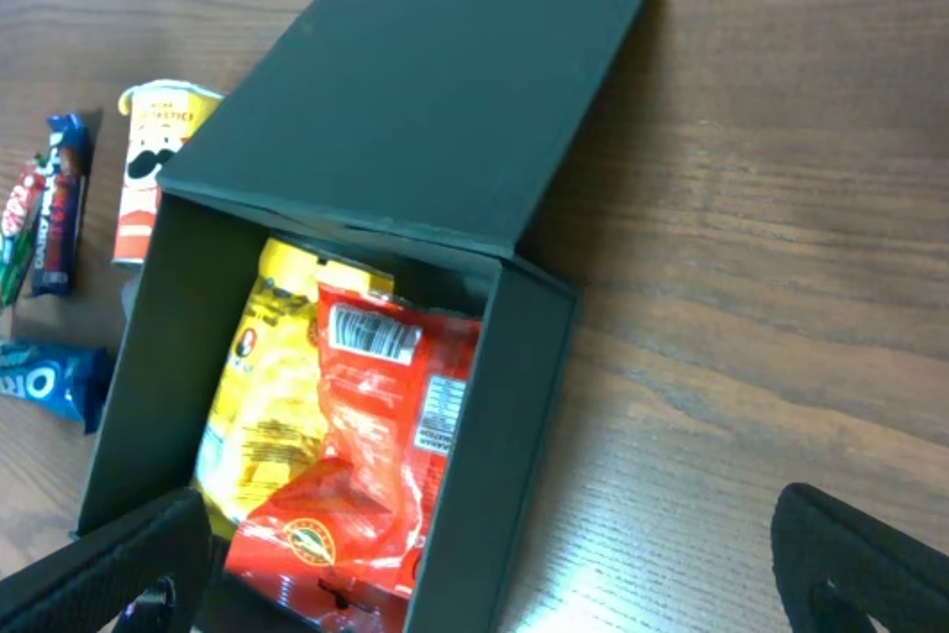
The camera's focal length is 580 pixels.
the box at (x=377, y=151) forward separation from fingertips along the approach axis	177mm
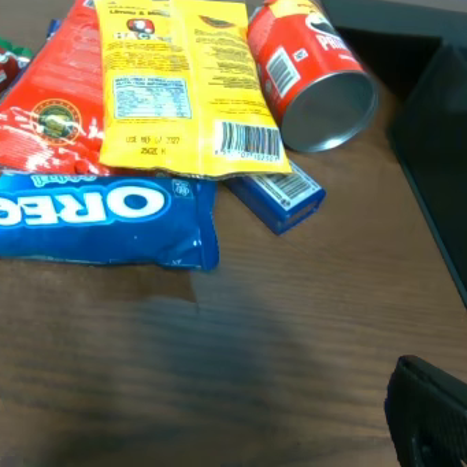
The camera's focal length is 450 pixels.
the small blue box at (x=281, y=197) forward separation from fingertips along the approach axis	171mm
